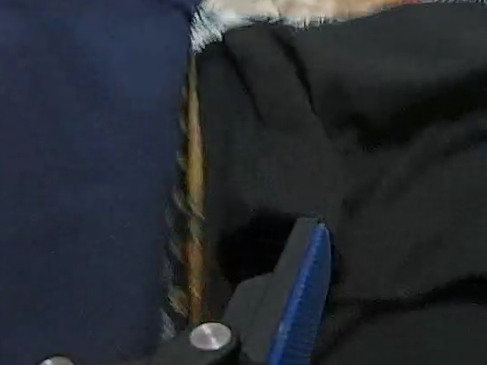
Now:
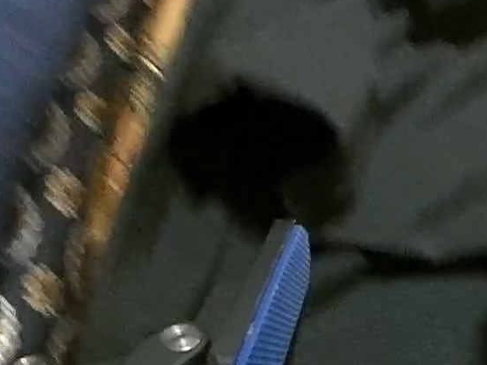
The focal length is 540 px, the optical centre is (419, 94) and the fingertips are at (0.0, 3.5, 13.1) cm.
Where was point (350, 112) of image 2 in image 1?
[332, 214]
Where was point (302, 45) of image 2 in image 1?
[290, 172]
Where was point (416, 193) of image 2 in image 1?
[387, 257]
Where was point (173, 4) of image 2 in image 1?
[195, 161]
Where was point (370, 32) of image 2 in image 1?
[333, 150]
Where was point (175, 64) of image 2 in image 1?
[205, 202]
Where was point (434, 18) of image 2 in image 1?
[377, 130]
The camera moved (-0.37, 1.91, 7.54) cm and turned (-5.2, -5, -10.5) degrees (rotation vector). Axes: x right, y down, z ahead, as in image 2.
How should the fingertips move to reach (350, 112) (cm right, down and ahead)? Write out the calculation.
In image 1: (332, 214)
Lens distortion: too large to triangulate
Depth by eye ≈ 13.4 cm
Right of the camera = (x - centre x) × depth / focal length = (350 - 419) × 13.4 / 540 = -1.7 cm
Down from the camera = (y - centre y) × depth / focal length = (112 - 94) × 13.4 / 540 = 0.4 cm
Offset = (right, down, depth) - fingertips = (-1.7, 0.4, 13.4) - (0.0, 3.5, 13.1) = (-1.7, -3.1, 0.3) cm
Would the fingertips close on that exact spot? no
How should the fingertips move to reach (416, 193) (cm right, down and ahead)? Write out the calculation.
In image 1: (387, 257)
Lens distortion: small
With the camera's turn undone = (387, 257) rotated by (5.2, 5, 10.5) degrees = (410, 201)
Shift in y = 201 - 193 = 8 px, too small to triangulate
Depth by eye ≈ 15.1 cm
Right of the camera = (x - centre x) × depth / focal length = (416 - 419) × 15.1 / 540 = -0.1 cm
Down from the camera = (y - centre y) × depth / focal length = (193 - 94) × 15.1 / 540 = 2.8 cm
Offset = (right, down, depth) - fingertips = (-0.1, 2.8, 15.1) - (0.0, 3.5, 13.1) = (-0.1, -0.7, 2.0) cm
Would the fingertips close on that exact spot? no
